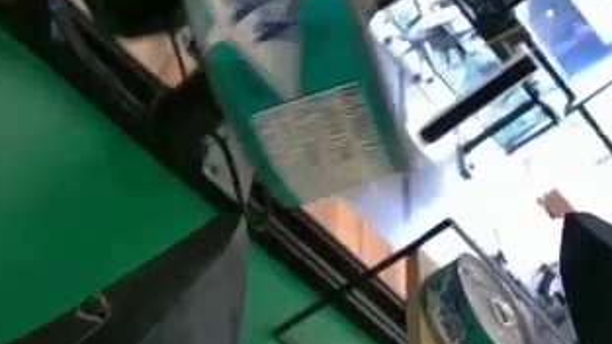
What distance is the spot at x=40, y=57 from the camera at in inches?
19.7 inches
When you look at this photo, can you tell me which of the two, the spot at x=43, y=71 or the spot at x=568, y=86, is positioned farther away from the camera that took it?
the spot at x=568, y=86
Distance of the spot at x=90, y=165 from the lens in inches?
19.0 inches
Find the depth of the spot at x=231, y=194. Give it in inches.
22.3 inches
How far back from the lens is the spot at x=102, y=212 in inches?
18.2 inches
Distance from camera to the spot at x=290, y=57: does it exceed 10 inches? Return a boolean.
false
